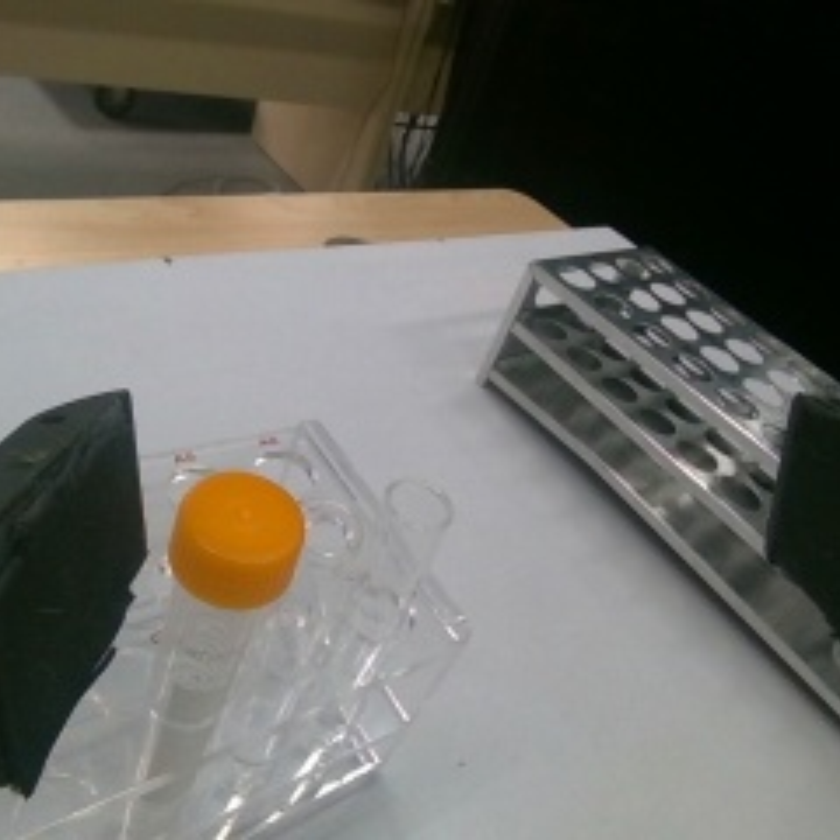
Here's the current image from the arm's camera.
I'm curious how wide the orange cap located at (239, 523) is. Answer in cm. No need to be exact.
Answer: 2 cm
